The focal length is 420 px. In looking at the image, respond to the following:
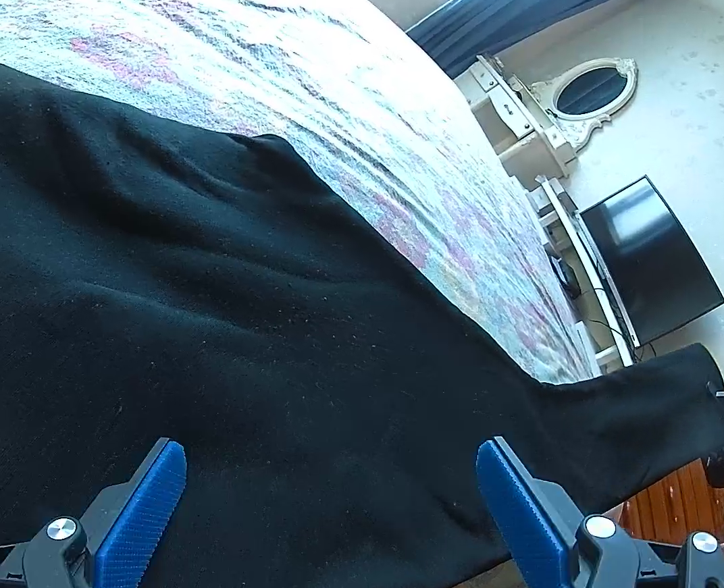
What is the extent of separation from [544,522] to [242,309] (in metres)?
0.14

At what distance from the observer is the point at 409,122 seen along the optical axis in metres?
0.65

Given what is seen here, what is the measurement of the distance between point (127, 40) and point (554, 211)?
2312 millimetres

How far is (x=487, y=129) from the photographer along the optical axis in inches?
103.75

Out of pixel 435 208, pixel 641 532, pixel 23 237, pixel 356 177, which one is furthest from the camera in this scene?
pixel 641 532

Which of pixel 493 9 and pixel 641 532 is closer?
pixel 641 532

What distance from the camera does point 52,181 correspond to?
0.392ft

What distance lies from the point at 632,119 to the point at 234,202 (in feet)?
9.79

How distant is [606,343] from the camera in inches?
65.69

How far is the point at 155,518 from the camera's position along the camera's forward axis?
0.08 meters

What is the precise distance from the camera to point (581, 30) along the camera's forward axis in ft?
8.76

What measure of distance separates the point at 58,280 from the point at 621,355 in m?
1.90

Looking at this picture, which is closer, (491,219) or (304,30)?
(304,30)

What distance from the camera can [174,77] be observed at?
0.25m

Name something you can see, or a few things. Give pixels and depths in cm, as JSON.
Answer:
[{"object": "black pants", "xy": [126, 313], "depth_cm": 12.2}]

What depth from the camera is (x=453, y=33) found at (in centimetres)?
275.1

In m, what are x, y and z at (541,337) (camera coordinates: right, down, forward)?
(0.291, 0.066, 0.625)

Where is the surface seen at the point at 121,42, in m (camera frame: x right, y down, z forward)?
(-0.170, -0.191, 0.226)
